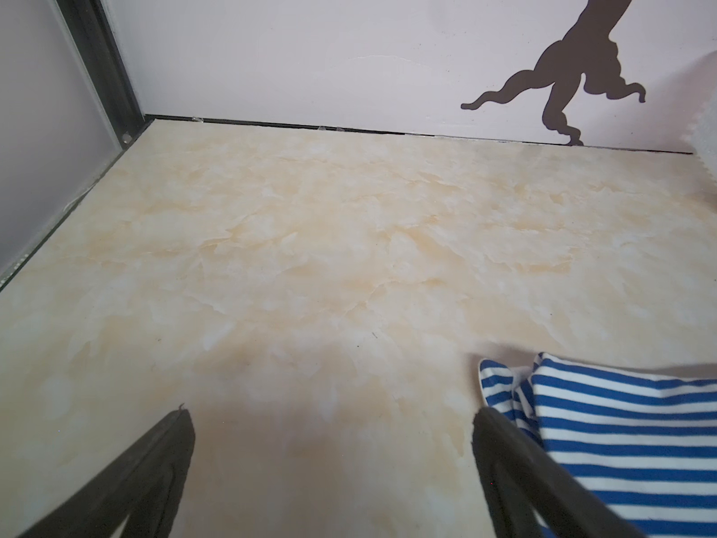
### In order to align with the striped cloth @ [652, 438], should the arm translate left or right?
right

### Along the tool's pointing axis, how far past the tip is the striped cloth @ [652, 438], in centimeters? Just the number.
4

